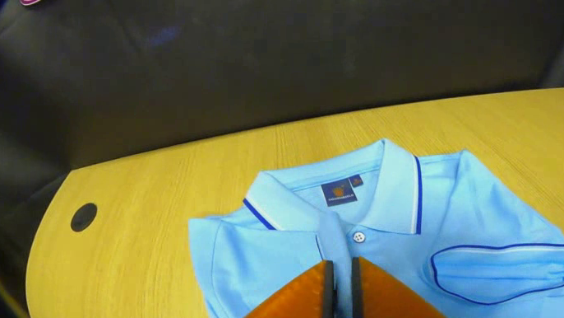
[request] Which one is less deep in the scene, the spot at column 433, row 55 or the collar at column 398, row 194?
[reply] The collar at column 398, row 194 is closest.
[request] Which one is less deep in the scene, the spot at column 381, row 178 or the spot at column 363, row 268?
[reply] The spot at column 363, row 268 is closest.
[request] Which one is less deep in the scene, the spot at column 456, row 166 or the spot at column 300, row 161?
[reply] The spot at column 456, row 166 is closest.
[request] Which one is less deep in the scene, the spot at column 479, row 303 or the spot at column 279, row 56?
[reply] The spot at column 479, row 303 is closest.
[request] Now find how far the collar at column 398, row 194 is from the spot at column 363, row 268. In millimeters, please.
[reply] Somewhere around 101 millimeters.
